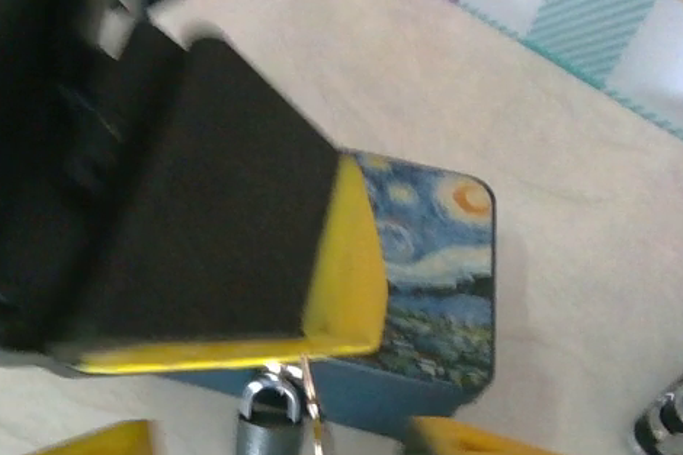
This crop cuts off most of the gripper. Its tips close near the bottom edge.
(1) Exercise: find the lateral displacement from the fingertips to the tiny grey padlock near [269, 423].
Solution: Left by 0.4 centimeters.
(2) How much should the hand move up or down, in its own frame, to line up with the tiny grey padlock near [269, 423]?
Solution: Down by 12.4 centimeters.
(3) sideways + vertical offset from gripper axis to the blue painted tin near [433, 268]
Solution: Right by 7.4 centimeters / down by 6.1 centimeters.
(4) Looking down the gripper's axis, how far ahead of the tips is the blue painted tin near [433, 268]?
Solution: About 17.0 centimeters.
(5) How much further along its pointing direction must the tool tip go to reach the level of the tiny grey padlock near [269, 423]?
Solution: About 13.3 centimeters.
